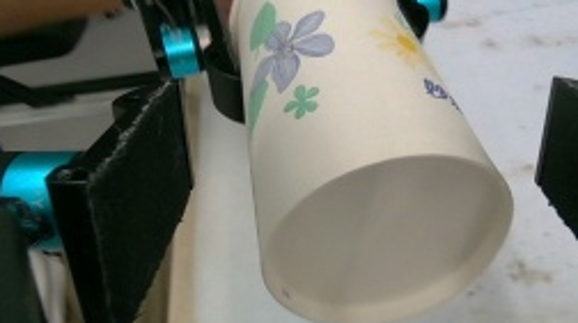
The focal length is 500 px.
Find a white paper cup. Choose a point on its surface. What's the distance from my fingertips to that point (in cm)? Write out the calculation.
Where the fingertips would meet: at (364, 165), depth ~ 11.2 cm
White paper cup: at (384, 195), depth ~ 8.6 cm
Forward = object depth - fingertip depth = 8.6 - 11.2 = -2.6 cm
Right of the fingertips ~ 0.1 cm
Down from the fingertips ~ 0.4 cm
Straight-line distance = sqrt(forward**2 + right**2 + down**2) = sqrt((-2.6)**2 + 0.1**2 + 0.4**2) = 2.6 cm
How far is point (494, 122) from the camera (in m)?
0.345
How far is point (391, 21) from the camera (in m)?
0.114
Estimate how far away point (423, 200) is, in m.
0.088
